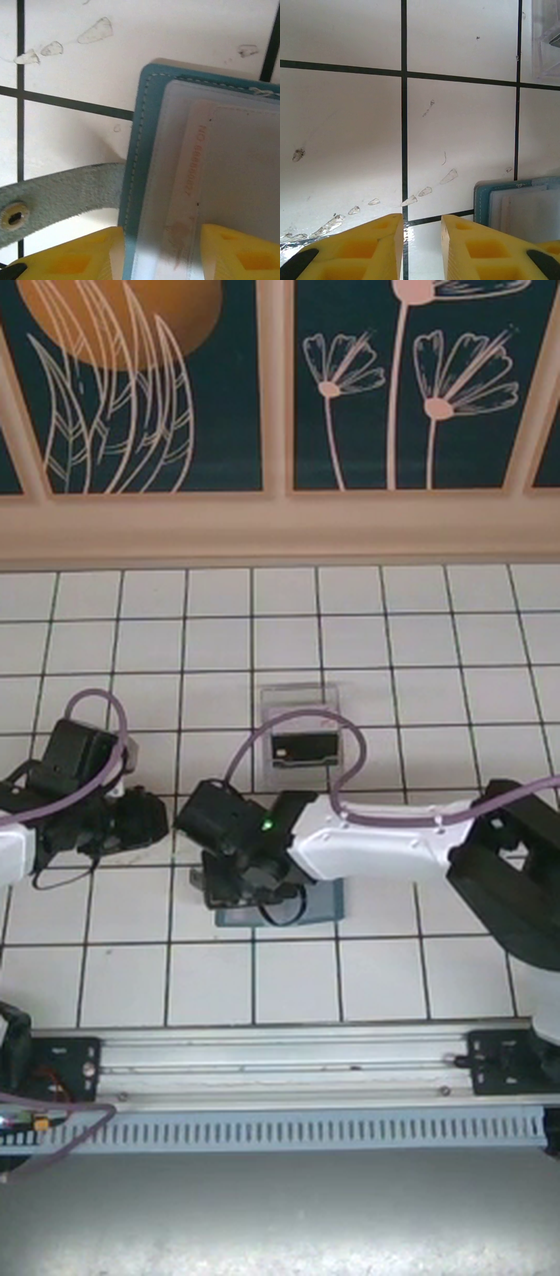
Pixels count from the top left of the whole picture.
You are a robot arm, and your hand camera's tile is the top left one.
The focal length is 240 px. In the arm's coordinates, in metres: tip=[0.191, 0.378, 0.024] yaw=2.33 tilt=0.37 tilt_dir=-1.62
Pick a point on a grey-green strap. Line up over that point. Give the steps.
Grey-green strap: at (53, 199)
Going straight down, the gripper lands at: (165, 232)
Offset right in the picture ≈ -0.037 m
Offset up in the picture ≈ 0.018 m
Picture right, in the arm's axes = (cos(yaw), sin(yaw)) = (cos(2.33), sin(2.33)) = (-0.688, 0.725)
Picture up, in the arm's axes = (-sin(yaw), cos(yaw)) = (-0.725, -0.688)
Move = offset right × picture right + offset up × picture up = -0.037 × (-0.688, 0.725) + 0.018 × (-0.725, -0.688) = (0.012, -0.039) m
New position = tip + move = (0.191, 0.378) + (0.012, -0.039) = (0.203, 0.339) m
Length of the move = √(0.012² + (-0.039)²) = 0.041 m
Lined up before the move (within 0.02 m)? 0.041 ≥ 0.02, so no
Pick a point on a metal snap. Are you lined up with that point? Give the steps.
Metal snap: at (13, 216)
Going straight down, the gripper lands at: (165, 232)
Offset right in the picture ≈ -0.041 m
Offset up in the picture ≈ 0.018 m
Picture right, in the arm's axes = (cos(yaw), sin(yaw)) = (cos(2.33), sin(2.33)) = (-0.688, 0.725)
Picture up, in the arm's axes = (-sin(yaw), cos(yaw)) = (-0.725, -0.688)
Move = offset right × picture right + offset up × picture up = -0.041 × (-0.688, 0.725) + 0.018 × (-0.725, -0.688) = (0.015, -0.042) m
New position = tip + move = (0.191, 0.378) + (0.015, -0.042) = (0.206, 0.336) m
Length of the move = √(0.015² + (-0.042)²) = 0.045 m
Lined up (within 0.02 m)? 0.045 ≥ 0.02, so no
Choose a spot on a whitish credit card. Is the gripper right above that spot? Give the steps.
Whitish credit card: at (267, 171)
Going straight down, the gripper lands at: (165, 232)
Offset right in the picture ≈ 0.037 m
Offset up in the picture ≈ 0.029 m
Picture right, in the arm's axes = (cos(yaw), sin(yaw)) = (cos(2.33), sin(2.33)) = (-0.688, 0.725)
Picture up, in the arm's axes = (-sin(yaw), cos(yaw)) = (-0.725, -0.688)
Move = offset right × picture right + offset up × picture up = 0.037 × (-0.688, 0.725) + 0.029 × (-0.725, -0.688) = (-0.046, 0.007) m
New position = tip + move = (0.191, 0.378) + (-0.046, 0.007) = (0.145, 0.385) m
Length of the move = √((-0.046)² + 0.007²) = 0.047 m
Lined up (within 0.02 m)? 0.047 ≥ 0.02, so no
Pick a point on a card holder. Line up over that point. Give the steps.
Card holder: at (145, 122)
Going straight down, the gripper lands at: (165, 232)
Offset right in the picture ≈ -0.008 m
Offset up in the picture ≈ 0.044 m
Picture right, in the arm's axes = (cos(yaw), sin(yaw)) = (cos(2.33), sin(2.33)) = (-0.688, 0.725)
Picture up, in the arm's axes = (-sin(yaw), cos(yaw)) = (-0.725, -0.688)
Move = offset right × picture right + offset up × picture up = -0.008 × (-0.688, 0.725) + 0.044 × (-0.725, -0.688) = (-0.026, -0.036) m
New position = tip + move = (0.191, 0.378) + (-0.026, -0.036) = (0.165, 0.342) m
Length of the move = √((-0.026)² + (-0.036)²) = 0.044 m
Lined up before the move (within 0.02 m)? 0.044 ≥ 0.02, so no
